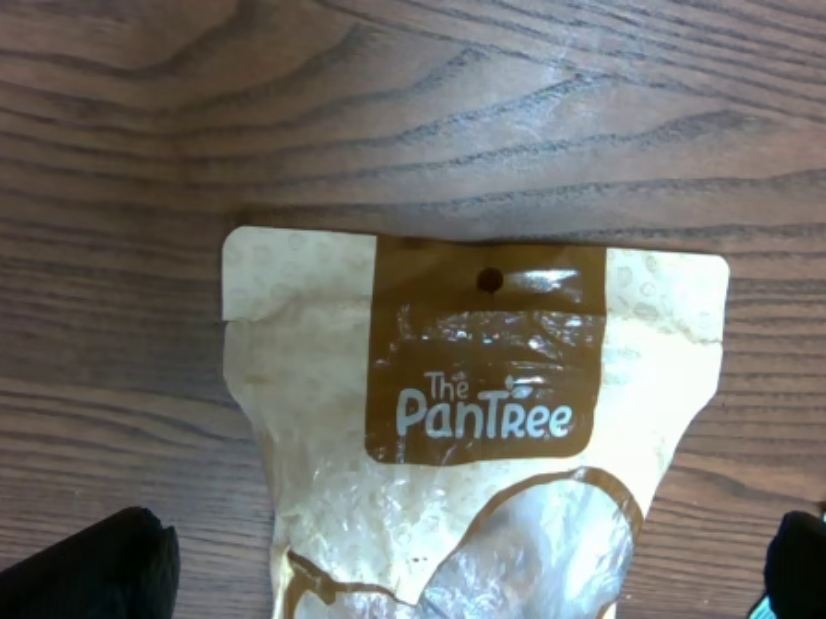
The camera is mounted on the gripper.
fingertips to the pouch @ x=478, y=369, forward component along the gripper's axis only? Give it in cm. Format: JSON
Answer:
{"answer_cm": 8.0}
